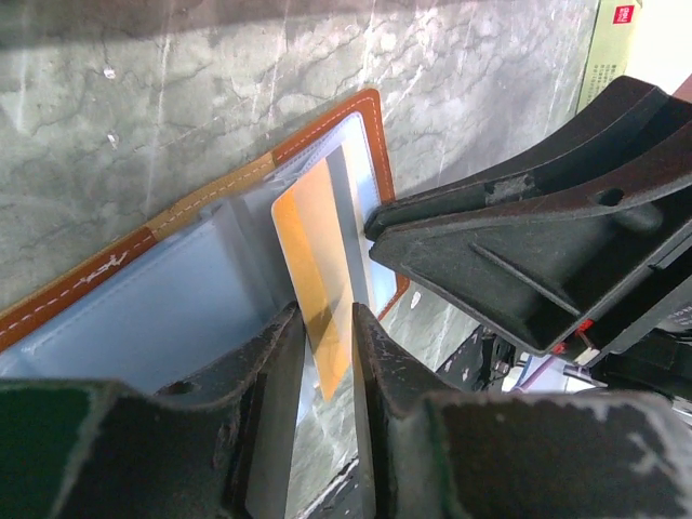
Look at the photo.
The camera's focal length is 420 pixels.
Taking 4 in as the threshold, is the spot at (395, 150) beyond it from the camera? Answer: yep
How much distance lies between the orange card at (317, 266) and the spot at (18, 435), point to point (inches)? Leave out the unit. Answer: 4.4
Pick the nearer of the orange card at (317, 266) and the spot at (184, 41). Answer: spot at (184, 41)
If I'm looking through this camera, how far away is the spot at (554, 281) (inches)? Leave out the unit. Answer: 6.4
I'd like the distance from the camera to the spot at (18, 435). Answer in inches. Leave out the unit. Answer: 1.4
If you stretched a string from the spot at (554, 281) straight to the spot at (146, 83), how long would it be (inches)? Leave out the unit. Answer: 6.0
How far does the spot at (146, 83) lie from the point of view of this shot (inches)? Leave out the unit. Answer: 4.1
